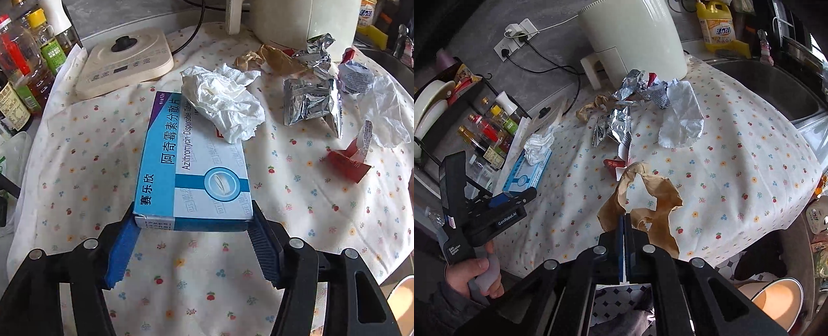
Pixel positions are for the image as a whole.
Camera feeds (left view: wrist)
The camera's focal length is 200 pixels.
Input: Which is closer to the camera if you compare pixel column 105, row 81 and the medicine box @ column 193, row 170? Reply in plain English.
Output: Looking at pixel column 105, row 81 and the medicine box @ column 193, row 170, the camera sits closer to the medicine box @ column 193, row 170.
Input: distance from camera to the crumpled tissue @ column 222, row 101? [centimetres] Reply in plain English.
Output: The distance from the camera to the crumpled tissue @ column 222, row 101 is 12.8cm.
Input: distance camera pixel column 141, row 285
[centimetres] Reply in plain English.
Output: The range from the camera to pixel column 141, row 285 is 14.5cm.
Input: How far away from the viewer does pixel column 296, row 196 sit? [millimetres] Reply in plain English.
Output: Pixel column 296, row 196 sits 178mm from the camera.
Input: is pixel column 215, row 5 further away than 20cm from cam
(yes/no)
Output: yes
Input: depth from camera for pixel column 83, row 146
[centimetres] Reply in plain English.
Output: Pixel column 83, row 146 lies at roughly 22.7cm from the camera.
